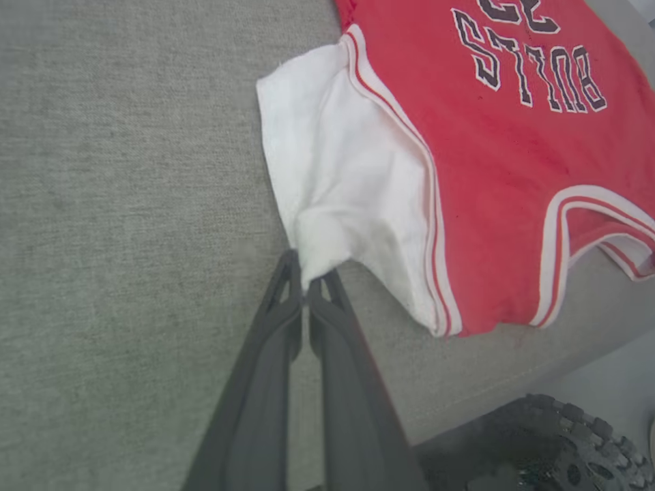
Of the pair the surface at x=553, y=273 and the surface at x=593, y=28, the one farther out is the surface at x=593, y=28.
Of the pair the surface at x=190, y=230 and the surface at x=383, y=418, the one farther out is the surface at x=190, y=230.
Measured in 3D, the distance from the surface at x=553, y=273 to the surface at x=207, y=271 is 18.1cm.
